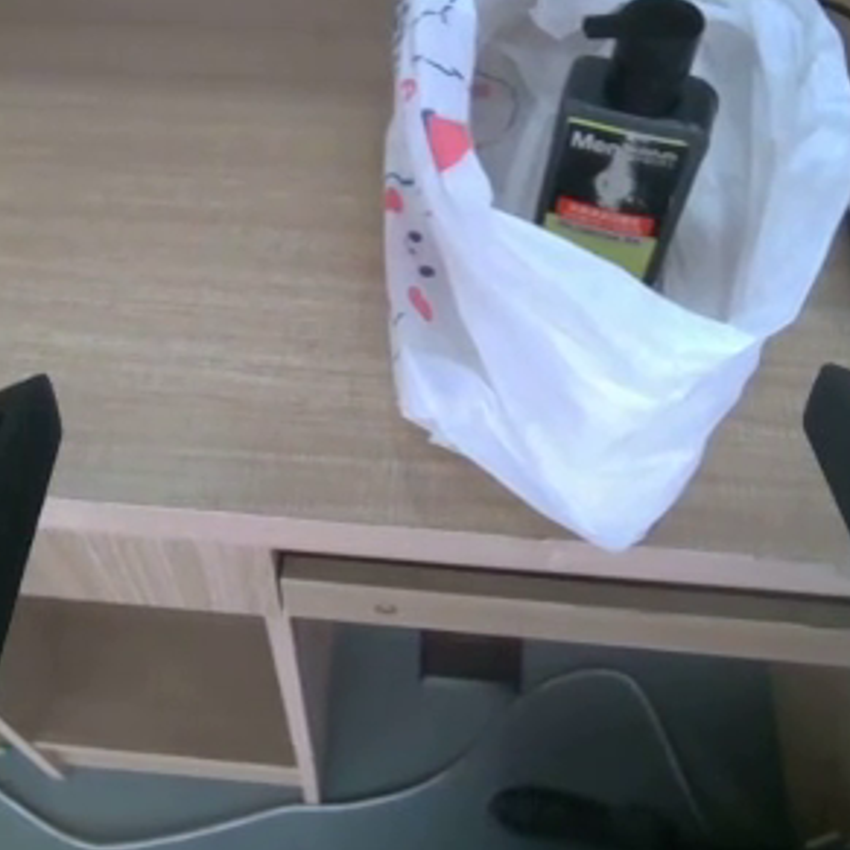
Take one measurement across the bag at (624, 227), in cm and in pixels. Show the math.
True size ≈ 18.6 cm
Edges: (387, 227), (836, 227)
Size in the image = 836 − 387 = 449 px
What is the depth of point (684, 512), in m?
0.40
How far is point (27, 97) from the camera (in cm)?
53.5
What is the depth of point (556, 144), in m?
0.41
